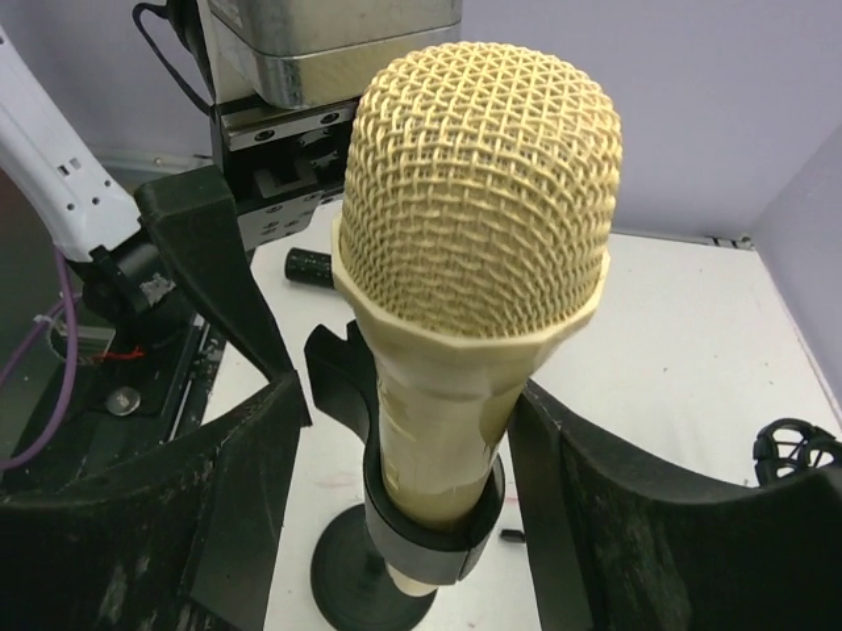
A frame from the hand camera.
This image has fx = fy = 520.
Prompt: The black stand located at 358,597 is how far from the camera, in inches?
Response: Looks like 16.6 in.

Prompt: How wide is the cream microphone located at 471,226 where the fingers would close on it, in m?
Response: Around 0.047 m, I'd say.

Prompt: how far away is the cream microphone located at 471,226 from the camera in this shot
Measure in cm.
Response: 7.5 cm from the camera.

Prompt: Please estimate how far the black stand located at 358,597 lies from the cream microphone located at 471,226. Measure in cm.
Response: Close to 42.7 cm.

